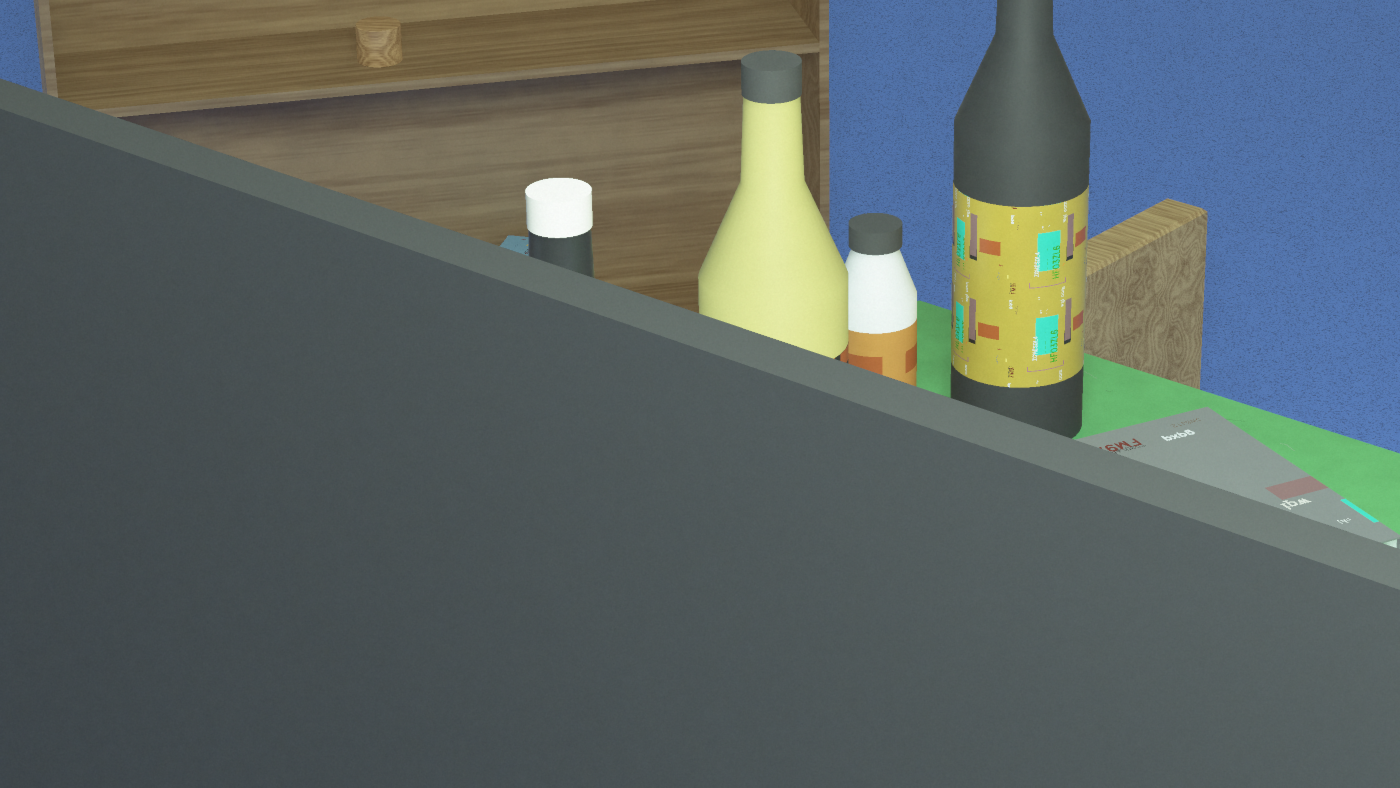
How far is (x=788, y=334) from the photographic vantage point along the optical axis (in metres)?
1.855

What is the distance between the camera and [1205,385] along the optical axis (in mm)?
3625

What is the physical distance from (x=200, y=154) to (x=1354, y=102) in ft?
10.433

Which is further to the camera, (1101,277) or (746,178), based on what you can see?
(1101,277)

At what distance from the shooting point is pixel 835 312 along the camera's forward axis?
6.124 ft

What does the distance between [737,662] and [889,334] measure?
914 millimetres

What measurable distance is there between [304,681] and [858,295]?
79.1cm

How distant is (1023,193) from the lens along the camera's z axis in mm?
2050

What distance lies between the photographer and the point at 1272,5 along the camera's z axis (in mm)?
4619

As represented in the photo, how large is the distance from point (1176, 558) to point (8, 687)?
585 millimetres

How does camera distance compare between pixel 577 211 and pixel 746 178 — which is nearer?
pixel 577 211

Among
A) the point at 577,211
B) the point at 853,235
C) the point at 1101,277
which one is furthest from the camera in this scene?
the point at 1101,277

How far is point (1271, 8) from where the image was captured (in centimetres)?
460.9

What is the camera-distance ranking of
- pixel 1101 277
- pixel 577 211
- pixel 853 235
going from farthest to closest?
pixel 1101 277 → pixel 853 235 → pixel 577 211

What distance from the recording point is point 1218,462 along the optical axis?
6.763 feet

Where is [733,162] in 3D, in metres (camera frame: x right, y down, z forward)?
(0.034, -0.237, 3.810)

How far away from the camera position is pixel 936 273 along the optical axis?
3.884 m

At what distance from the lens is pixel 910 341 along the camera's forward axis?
207.8 centimetres

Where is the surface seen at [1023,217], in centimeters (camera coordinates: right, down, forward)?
(17.9, -9.7, 205.6)

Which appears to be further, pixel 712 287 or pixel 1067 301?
pixel 1067 301

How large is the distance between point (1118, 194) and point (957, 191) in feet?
6.628

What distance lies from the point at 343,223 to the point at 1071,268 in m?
0.917

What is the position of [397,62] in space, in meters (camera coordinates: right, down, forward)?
(-0.289, -0.317, 3.562)
